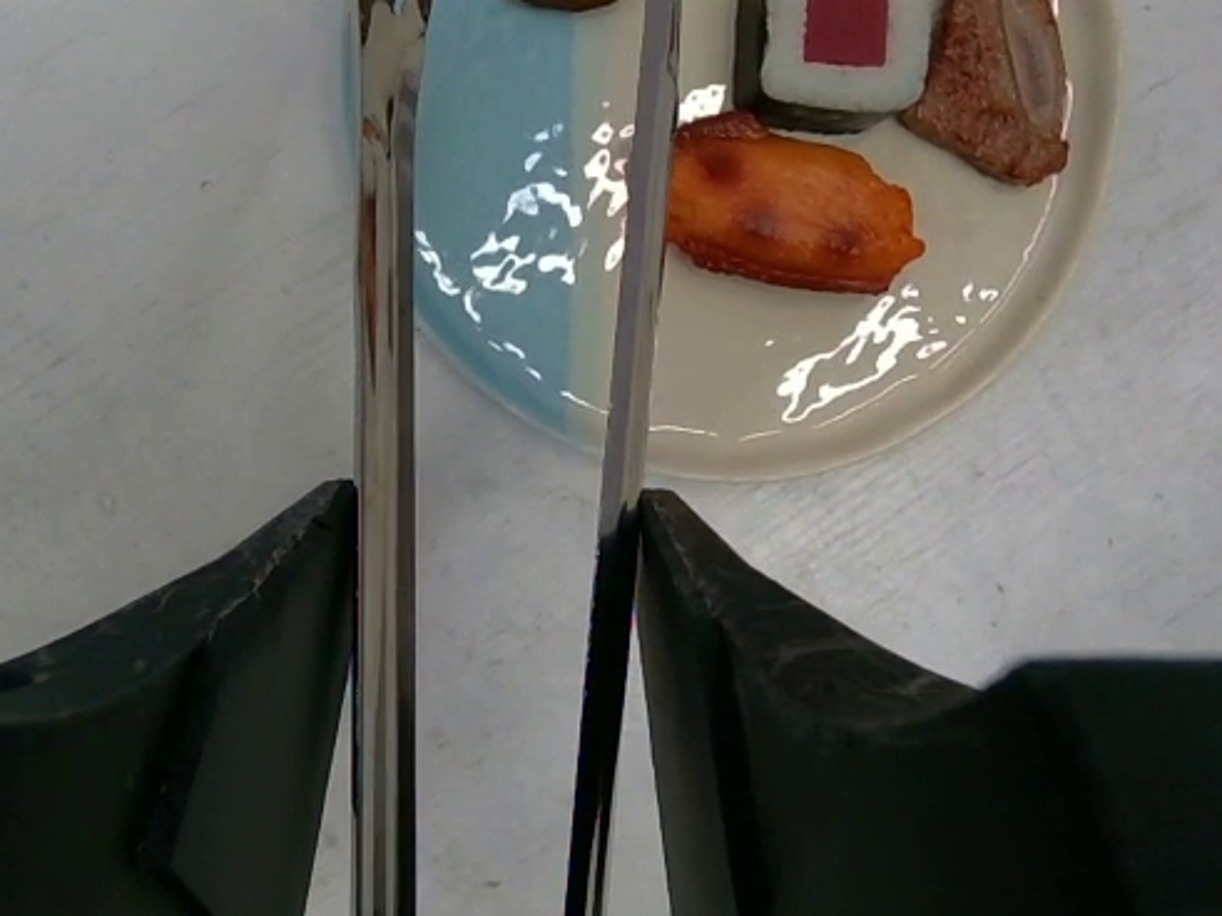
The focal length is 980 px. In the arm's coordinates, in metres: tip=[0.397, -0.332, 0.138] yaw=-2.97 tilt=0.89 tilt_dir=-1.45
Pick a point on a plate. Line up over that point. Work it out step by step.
Plate: pixel (780, 384)
Spot straight below the gripper: (487, 461)
Gap right in the picture: about 0.080 m
Gap up in the picture: about 0.022 m
Picture right, in the arm's axes = (cos(yaw), sin(yaw)) = (cos(-2.97), sin(-2.97)) = (-0.985, -0.171)
Picture up, in the arm's axes = (-sin(yaw), cos(yaw)) = (0.171, -0.985)
Move = gap right * picture right + gap up * picture up = 0.080 * (-0.985, -0.171) + 0.022 * (0.171, -0.985) = (-0.075, -0.035) m
Goal = tip + move = (0.397, -0.332) + (-0.075, -0.035) = (0.322, -0.367) m
Distance to move = sqrt((-0.075)^2 + (-0.035)^2) = 0.083 m
Lined up before moving (within 0.02 m)? 0.083 >= 0.02, so no
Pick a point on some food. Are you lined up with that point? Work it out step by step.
Food: pixel (780, 210)
Spot straight below the gripper: (487, 461)
Gap right in the picture: about 0.072 m
Gap up in the picture: about 0.065 m
Picture right, in the arm's axes = (cos(yaw), sin(yaw)) = (cos(-2.97), sin(-2.97)) = (-0.985, -0.171)
Picture up, in the arm's axes = (-sin(yaw), cos(yaw)) = (0.171, -0.985)
Move = gap right * picture right + gap up * picture up = 0.072 * (-0.985, -0.171) + 0.065 * (0.171, -0.985) = (-0.060, -0.076) m
Goal = tip + move = (0.397, -0.332) + (-0.060, -0.076) = (0.337, -0.408) m
Distance to move = sqrt((-0.060)^2 + (-0.076)^2) = 0.097 m
Lined up (within 0.02 m)? 0.097 >= 0.02, so no
